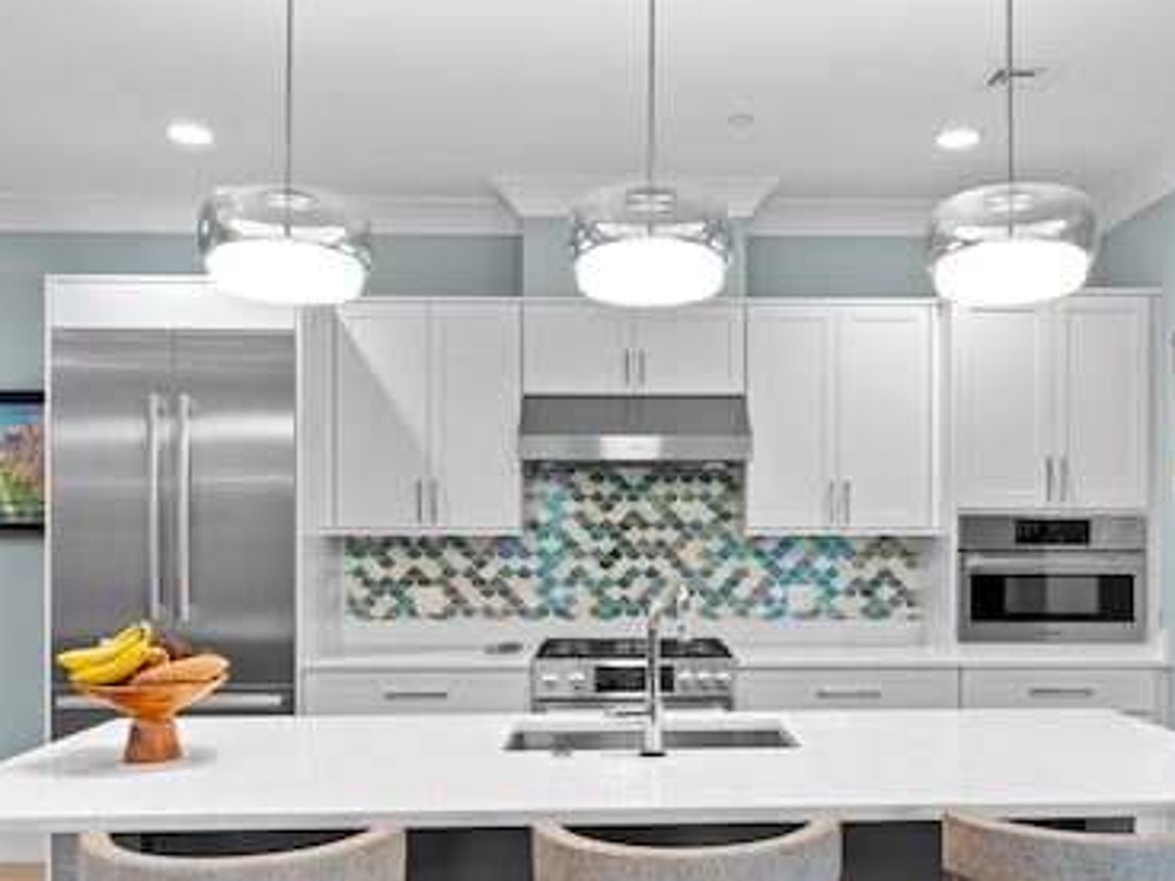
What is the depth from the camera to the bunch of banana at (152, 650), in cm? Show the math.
Edges: (58, 667), (224, 657)
Real size across the view ≈ 31.3 cm
Size in pixels = √((224 − 58)² + (667 − 657)²) = 166 px
Focal length ≈ 1130 px
Depth = focal length × real size ÷ size in pixels = 1130 × 31.3 ÷ 166 = 213.1 cm
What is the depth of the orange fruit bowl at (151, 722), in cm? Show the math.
Edges: (75, 685), (226, 676)
Real size across the view ≈ 28.8 cm
Size in pixels = √((226 − 75)² + (685 − 676)²) = 151 px
Depth = focal length × real size ÷ size in pixels = 1130 × 28.8 ÷ 151 = 215.5 cm
